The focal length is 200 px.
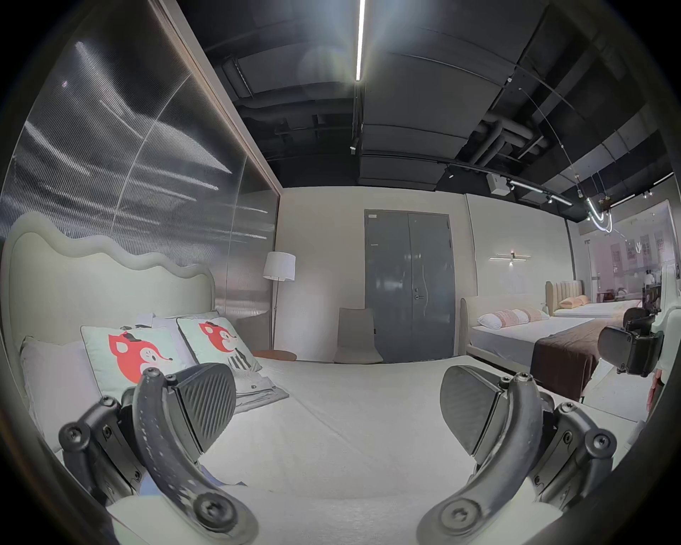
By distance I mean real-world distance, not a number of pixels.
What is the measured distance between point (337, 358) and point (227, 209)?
5.563 feet

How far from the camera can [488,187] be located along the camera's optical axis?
3.052m

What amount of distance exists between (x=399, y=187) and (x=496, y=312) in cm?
249.5

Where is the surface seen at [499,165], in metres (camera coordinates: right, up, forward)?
(3.325, 2.249, 2.963)

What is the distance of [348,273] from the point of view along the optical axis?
2908 millimetres

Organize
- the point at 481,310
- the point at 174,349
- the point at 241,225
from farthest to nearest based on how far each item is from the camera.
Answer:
the point at 481,310
the point at 241,225
the point at 174,349

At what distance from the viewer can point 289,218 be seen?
3058 mm

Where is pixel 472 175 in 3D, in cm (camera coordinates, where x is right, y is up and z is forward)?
(257.2, 188.2, 309.2)

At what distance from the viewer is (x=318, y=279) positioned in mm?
2902

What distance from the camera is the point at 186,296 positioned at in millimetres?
1048

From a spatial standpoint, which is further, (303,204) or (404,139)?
(303,204)

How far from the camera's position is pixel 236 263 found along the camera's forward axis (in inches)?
74.49

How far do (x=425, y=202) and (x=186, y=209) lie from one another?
10.541ft

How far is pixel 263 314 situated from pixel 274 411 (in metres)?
2.053

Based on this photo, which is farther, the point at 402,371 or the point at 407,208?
the point at 407,208

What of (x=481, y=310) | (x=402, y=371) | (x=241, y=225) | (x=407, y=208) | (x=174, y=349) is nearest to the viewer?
(x=174, y=349)

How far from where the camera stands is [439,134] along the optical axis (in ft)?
5.878

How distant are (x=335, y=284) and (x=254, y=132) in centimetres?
301.2

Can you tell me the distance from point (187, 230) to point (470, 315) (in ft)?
11.226

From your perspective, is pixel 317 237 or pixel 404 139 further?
pixel 317 237

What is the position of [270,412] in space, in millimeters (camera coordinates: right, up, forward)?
(-267, -528, 610)

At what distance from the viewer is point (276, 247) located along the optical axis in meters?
2.991

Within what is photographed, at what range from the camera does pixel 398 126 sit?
5.856ft
